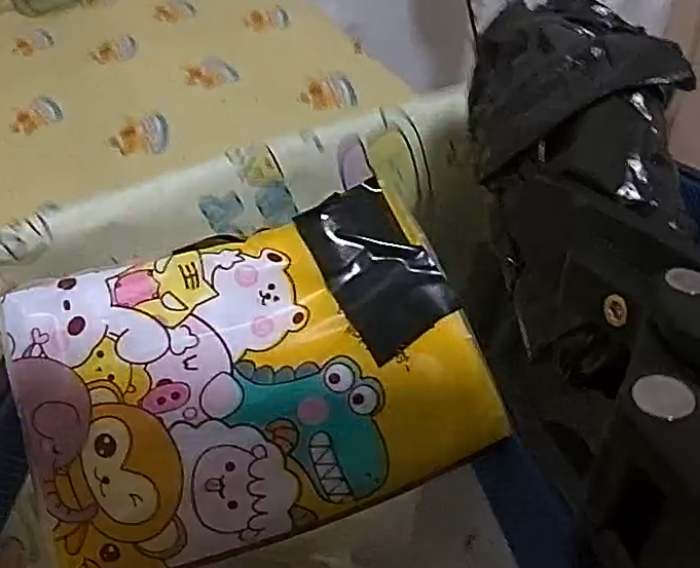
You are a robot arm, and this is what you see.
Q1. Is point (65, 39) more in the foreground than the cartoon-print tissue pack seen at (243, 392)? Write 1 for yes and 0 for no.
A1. 0

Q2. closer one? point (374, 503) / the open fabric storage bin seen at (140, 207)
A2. point (374, 503)

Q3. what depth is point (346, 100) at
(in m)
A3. 0.376 m

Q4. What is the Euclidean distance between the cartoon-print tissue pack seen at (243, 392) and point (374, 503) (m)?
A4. 0.027 m

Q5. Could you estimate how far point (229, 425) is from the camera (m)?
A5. 0.095 m

